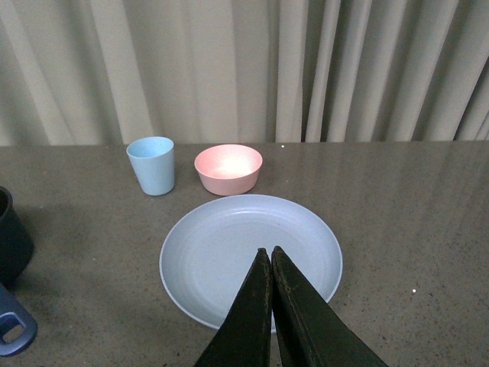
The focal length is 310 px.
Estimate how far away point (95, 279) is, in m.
0.379
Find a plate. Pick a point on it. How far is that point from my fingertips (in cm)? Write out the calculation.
Where the fingertips would meet: at (268, 255), depth ≈ 10.0 cm
Plate: at (209, 248), depth ≈ 41.0 cm
Forward = object depth - fingertip depth = 41.0 - 10.0 = 31.0 cm
Right of the fingertips ≈ -5.5 cm
Down from the fingertips ≈ 6.1 cm
Distance = √(forward² + right² + down²) = √(31.0² + (-5.5)² + 6.1²) = 32.1 cm
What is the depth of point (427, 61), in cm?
58.6
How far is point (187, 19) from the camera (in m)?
0.556
